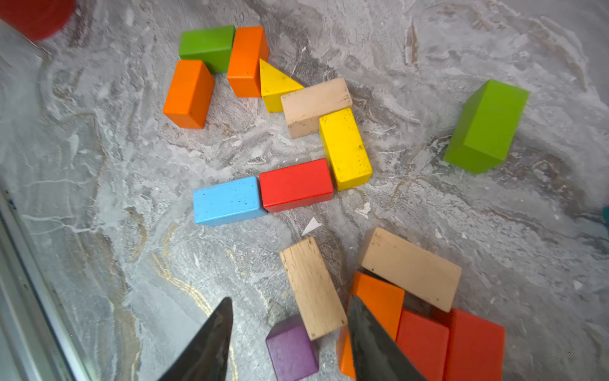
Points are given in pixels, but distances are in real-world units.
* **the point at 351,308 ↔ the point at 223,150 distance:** 19 centimeters
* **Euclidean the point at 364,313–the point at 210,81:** 25 centimeters
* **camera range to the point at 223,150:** 22 centimeters
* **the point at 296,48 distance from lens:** 24 centimeters
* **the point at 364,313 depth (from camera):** 8 centimeters
